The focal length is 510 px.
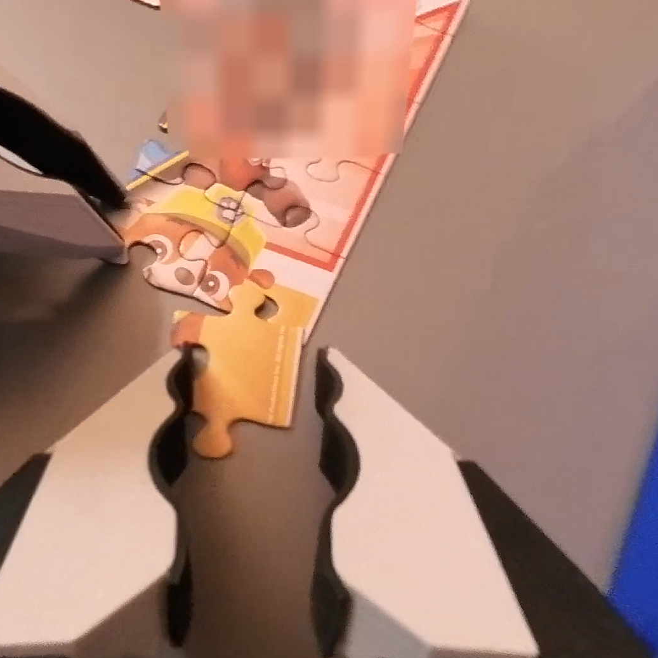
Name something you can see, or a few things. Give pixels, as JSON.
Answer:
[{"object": "big puzzle", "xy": [314, 103]}]

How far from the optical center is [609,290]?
18.0 centimetres

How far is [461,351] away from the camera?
165 millimetres

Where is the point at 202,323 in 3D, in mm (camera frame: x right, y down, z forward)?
(-41, 0, 157)

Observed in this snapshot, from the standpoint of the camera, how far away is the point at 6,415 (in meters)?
0.137

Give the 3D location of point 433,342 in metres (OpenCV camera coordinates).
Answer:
(0.030, 0.007, 0.165)

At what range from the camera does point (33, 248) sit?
13.0cm

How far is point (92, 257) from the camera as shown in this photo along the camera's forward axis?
0.492 ft

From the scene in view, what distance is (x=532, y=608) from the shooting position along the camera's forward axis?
0.067 meters

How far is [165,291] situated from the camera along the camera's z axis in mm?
160

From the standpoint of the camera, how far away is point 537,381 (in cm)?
16.5
